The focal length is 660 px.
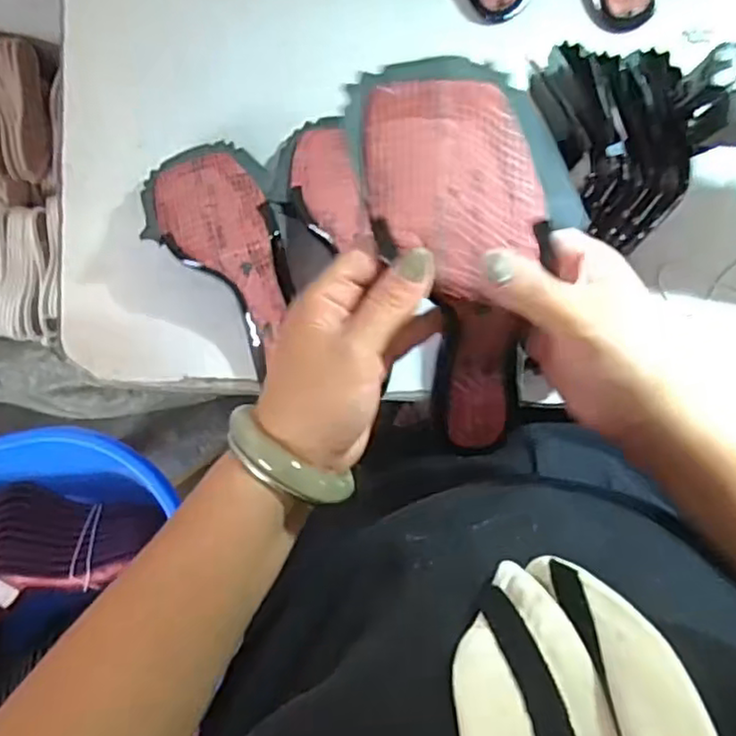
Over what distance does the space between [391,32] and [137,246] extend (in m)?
0.28

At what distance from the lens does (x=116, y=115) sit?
55.1 cm

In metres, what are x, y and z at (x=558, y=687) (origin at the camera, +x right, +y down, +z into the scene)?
(0.048, 0.081, 0.168)

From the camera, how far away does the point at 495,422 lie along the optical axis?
0.40 meters

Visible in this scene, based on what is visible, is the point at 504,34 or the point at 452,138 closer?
the point at 452,138

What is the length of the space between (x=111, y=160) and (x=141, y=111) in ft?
0.16

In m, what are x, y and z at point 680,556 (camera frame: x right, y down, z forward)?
(0.144, 0.087, 0.308)

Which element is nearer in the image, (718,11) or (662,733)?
(662,733)

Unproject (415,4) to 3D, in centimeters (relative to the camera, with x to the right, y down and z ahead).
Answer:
(3.9, -29.3, 53.7)

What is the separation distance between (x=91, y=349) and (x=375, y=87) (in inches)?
14.38

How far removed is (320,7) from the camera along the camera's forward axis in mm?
549

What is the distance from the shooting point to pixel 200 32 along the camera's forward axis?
1.808 feet

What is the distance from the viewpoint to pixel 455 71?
0.32 meters

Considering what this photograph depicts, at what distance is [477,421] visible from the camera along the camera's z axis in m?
0.40

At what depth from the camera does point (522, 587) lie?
0.21 m

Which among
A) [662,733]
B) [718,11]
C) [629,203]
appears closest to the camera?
[662,733]

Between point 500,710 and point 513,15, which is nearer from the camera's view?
point 500,710

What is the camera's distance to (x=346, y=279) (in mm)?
323

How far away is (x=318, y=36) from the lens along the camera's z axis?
0.55 metres

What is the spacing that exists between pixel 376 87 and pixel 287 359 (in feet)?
0.45

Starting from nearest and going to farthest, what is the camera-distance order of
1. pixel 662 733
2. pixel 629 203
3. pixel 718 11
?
pixel 662 733
pixel 629 203
pixel 718 11

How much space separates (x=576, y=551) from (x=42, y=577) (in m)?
0.62

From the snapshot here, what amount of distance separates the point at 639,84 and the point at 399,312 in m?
0.26
